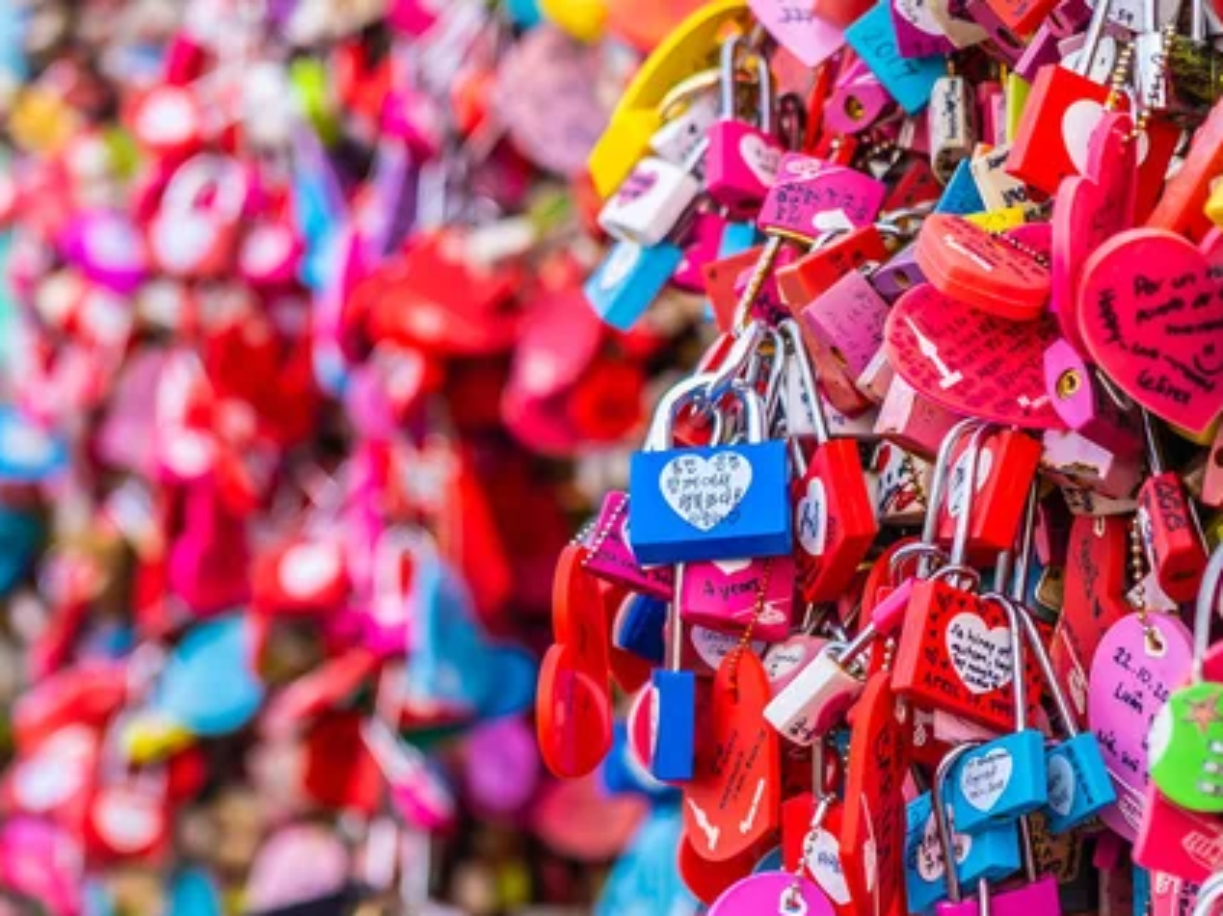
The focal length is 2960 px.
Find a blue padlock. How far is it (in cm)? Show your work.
Position in the image: (1071, 752)
Endpoints: (1027, 605), (1085, 819)
Size in pixels = sqrt((1085 - 1027)^2 + (819 - 605)^2) = 222 px
True size: about 6.4 cm
Depth = focal length * true size / size in pixels = 2960 * 6.4 / 222 = 85.3 cm
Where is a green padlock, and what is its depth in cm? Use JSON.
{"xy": [1207, 723], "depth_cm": 78.2}
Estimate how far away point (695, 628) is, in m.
0.94
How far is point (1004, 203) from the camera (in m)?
0.91
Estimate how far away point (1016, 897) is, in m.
0.87
